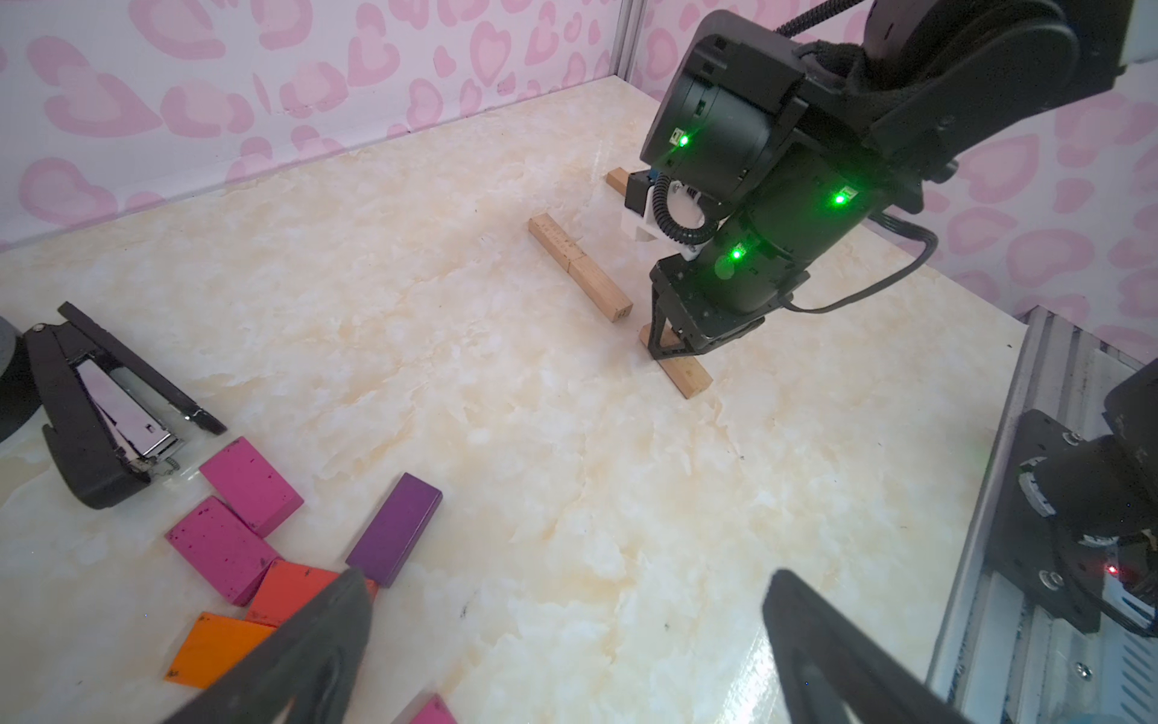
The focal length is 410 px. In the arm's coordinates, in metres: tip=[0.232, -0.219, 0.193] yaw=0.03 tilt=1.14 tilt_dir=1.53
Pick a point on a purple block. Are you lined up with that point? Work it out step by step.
Purple block: pixel (395, 529)
Where the gripper would land if it went straight down: (519, 654)
Error right in the image ≈ -0.084 m
Error up in the image ≈ 0.061 m
Image right, in the arm's axes = (cos(yaw), sin(yaw)) = (cos(0.03), sin(0.03)) = (1.000, 0.030)
Image up, in the arm's axes = (-sin(yaw), cos(yaw)) = (-0.030, 1.000)
Move = error right × image right + error up × image up = -0.084 × (1.000, 0.030) + 0.061 × (-0.030, 1.000) = (-0.086, 0.058) m
Goal = tip + move = (0.232, -0.219) + (-0.086, 0.058) = (0.146, -0.161) m
Length of the move = √((-0.086)² + 0.058²) = 0.104 m
Lined up (within 0.02 m)? 0.104 ≥ 0.02, so no
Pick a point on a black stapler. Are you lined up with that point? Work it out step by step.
Black stapler: pixel (106, 401)
Where the gripper would land if it went straight down: (519, 654)
Error right in the image ≈ -0.282 m
Error up in the image ≈ 0.126 m
Image right, in the arm's axes = (cos(yaw), sin(yaw)) = (cos(0.03), sin(0.03)) = (1.000, 0.030)
Image up, in the arm's axes = (-sin(yaw), cos(yaw)) = (-0.030, 1.000)
Move = error right × image right + error up × image up = -0.282 × (1.000, 0.030) + 0.126 × (-0.030, 1.000) = (-0.286, 0.118) m
Goal = tip + move = (0.232, -0.219) + (-0.286, 0.118) = (-0.054, -0.101) m
Length of the move = √((-0.286)² + 0.118²) = 0.309 m
Lined up (within 0.02 m)? 0.309 ≥ 0.02, so no
